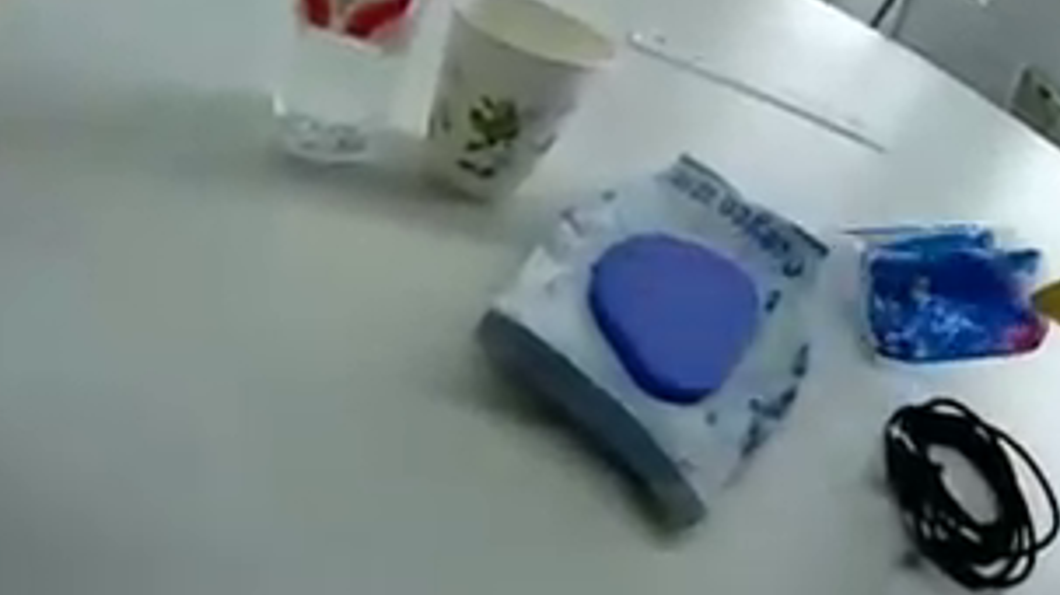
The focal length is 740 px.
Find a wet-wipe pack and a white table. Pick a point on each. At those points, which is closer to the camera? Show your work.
Wet-wipe pack: pixel (659, 334), depth ≈ 29.7 cm
White table: pixel (29, 474), depth ≈ 16.2 cm
Depths: 16.2 < 29.7
Closer: white table
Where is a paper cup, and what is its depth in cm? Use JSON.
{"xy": [512, 89], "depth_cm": 28.7}
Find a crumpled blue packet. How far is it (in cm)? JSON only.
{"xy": [949, 295], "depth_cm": 39.2}
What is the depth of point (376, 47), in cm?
26.8
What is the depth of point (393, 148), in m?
0.334
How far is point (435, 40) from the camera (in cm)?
42.9
